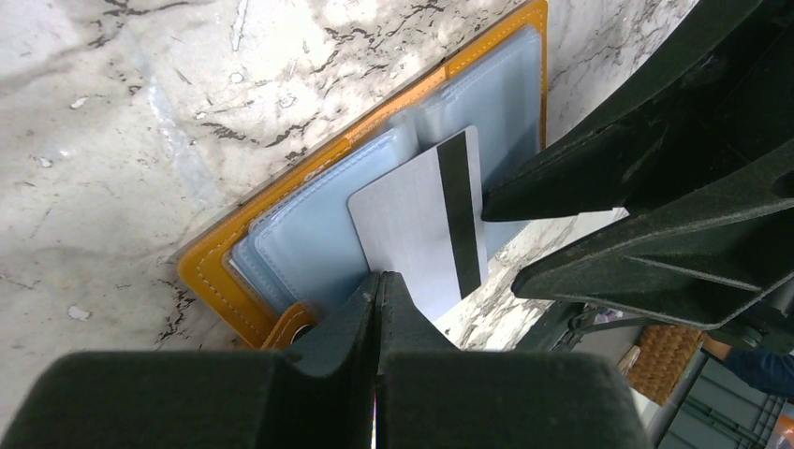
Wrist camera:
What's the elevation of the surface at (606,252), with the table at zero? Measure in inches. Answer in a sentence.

Its height is 2.6 inches.

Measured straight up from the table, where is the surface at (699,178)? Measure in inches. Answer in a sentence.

Its height is 2.8 inches.

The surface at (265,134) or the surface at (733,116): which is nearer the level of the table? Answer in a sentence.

The surface at (265,134) is lower.

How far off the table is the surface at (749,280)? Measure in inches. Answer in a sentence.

It's 3.9 inches up.

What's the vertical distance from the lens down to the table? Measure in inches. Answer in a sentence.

The camera is at 3.9 inches.

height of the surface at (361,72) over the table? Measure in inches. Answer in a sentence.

Its height is 0.0 inches.

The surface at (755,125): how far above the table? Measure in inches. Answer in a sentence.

Its height is 3.2 inches.

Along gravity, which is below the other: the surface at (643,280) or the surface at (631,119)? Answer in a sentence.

It's the surface at (631,119).

